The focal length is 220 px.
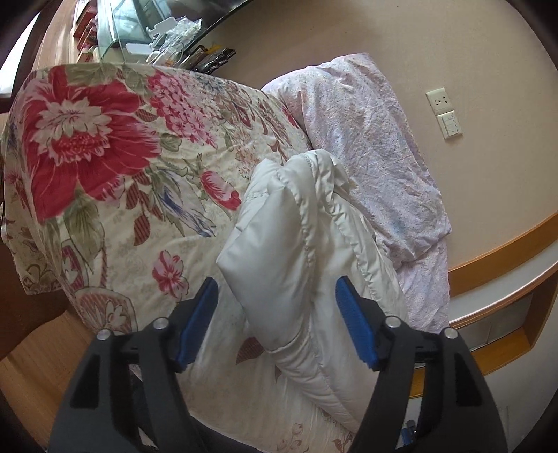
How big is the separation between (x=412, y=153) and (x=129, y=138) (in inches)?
25.54

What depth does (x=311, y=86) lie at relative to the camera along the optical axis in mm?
442

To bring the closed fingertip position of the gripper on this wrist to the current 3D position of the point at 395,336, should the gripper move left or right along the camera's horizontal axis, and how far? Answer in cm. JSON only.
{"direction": "right", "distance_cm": 4.5}

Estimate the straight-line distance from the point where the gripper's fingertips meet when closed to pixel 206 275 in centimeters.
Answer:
5.0

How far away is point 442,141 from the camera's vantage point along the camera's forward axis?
52.1 cm

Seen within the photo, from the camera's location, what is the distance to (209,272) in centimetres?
14.4

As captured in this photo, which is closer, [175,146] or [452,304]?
[175,146]

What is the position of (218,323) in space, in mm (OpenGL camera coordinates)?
(-41, -66, -134)

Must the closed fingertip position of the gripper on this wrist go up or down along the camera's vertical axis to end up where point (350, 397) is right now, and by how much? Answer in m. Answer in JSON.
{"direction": "down", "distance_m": 0.111}

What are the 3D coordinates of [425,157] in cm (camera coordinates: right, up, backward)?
(49.8, 23.8, -56.9)

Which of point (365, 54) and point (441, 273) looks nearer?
point (365, 54)

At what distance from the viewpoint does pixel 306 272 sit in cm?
12.5

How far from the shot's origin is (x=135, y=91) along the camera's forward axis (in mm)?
117

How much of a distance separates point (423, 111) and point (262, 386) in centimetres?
80.3

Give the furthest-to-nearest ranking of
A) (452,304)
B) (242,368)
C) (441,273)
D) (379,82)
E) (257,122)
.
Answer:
(452,304) → (441,273) → (379,82) → (257,122) → (242,368)

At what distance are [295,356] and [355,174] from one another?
1.556 feet

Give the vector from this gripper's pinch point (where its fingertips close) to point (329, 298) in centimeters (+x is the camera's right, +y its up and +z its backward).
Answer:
(3.5, -1.3, -0.7)

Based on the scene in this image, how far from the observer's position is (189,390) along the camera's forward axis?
93 mm

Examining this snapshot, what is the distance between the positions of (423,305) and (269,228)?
0.764m

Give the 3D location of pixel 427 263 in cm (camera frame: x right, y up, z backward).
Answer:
(50.1, -11.9, -58.5)

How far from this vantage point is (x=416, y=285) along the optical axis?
0.600m

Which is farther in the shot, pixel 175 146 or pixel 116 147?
pixel 175 146

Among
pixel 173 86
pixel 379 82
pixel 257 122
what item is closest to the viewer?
pixel 173 86

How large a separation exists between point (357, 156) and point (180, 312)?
0.531 meters

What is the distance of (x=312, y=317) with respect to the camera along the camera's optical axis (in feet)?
0.441

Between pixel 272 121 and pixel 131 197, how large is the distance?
0.310 m

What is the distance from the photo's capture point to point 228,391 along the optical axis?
0.113 meters
